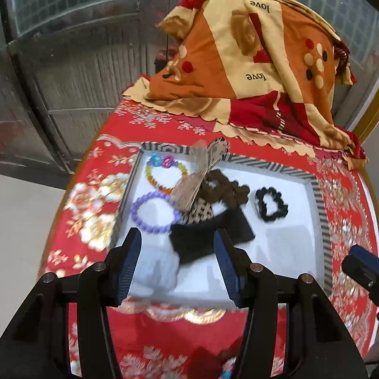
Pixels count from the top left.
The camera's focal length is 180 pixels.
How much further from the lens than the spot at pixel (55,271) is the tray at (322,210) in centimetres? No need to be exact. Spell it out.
Eight centimetres.

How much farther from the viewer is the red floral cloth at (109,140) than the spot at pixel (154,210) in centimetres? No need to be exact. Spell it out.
Five centimetres.

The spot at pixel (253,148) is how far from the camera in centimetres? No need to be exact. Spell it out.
Thirty-five centimetres.

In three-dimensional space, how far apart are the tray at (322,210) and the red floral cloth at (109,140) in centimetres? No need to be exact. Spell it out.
Forty-two centimetres.

